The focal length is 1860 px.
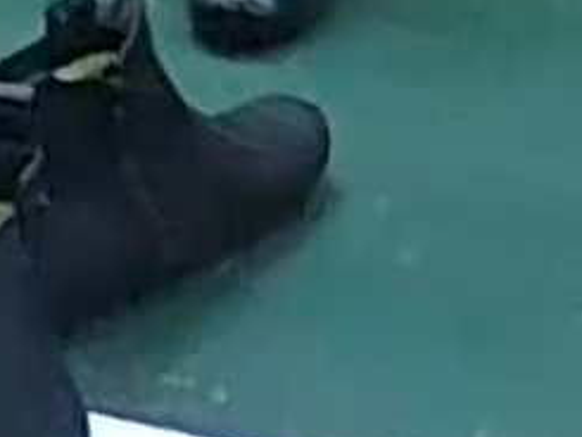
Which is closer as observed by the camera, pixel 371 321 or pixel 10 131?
pixel 10 131

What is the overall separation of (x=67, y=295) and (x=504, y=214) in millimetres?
268

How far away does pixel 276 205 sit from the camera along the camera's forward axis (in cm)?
94.1

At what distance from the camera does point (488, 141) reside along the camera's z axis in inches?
39.49

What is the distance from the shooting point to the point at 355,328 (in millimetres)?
892

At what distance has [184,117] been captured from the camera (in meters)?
0.900

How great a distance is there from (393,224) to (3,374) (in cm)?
34.9

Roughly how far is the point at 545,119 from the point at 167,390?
302 mm

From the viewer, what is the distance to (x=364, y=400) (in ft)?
2.885

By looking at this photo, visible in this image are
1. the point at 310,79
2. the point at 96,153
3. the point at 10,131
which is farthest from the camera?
the point at 310,79

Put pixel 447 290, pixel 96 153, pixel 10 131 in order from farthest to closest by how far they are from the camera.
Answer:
1. pixel 447 290
2. pixel 96 153
3. pixel 10 131

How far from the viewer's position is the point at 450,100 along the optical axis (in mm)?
1050

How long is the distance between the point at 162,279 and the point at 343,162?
16.9cm

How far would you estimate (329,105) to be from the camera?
1026 mm

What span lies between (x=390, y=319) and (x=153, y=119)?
0.152m

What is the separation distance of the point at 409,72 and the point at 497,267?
0.197 m

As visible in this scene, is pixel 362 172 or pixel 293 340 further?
pixel 362 172

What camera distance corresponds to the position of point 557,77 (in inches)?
41.99

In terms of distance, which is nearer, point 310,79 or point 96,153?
point 96,153

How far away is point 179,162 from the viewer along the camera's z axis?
2.875 ft

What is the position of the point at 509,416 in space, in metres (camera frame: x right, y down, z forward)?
(0.102, 0.092, 0.865)

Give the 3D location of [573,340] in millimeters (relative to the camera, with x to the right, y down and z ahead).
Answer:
(130, 56, 855)

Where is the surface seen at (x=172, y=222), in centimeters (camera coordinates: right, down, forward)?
(-5.6, 0.2, 87.0)
